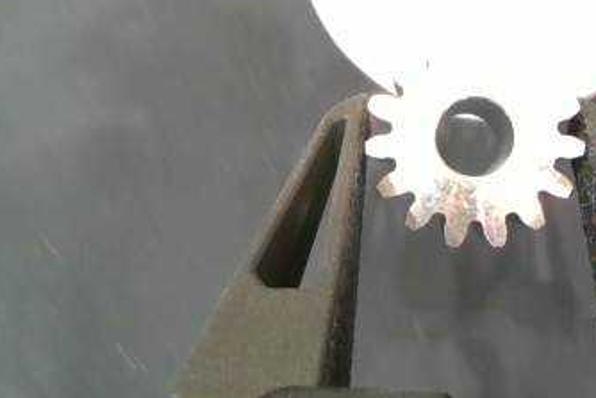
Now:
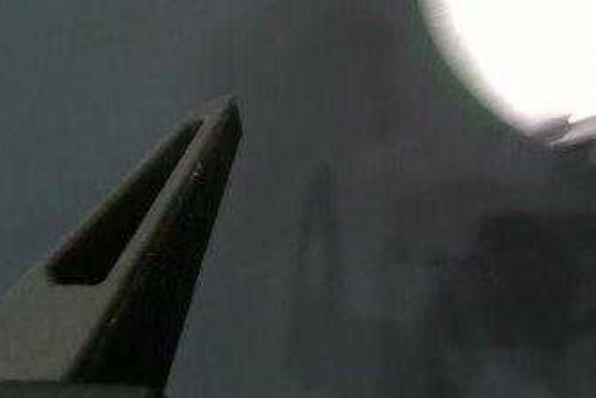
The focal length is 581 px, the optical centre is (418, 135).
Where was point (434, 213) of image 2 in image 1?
hidden
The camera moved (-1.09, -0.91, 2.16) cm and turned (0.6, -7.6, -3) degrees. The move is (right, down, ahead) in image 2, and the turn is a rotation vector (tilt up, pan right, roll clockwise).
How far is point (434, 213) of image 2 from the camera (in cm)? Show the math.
Same point in image 1: hidden, so can't triangulate
Depth by eye: about 18.1 cm
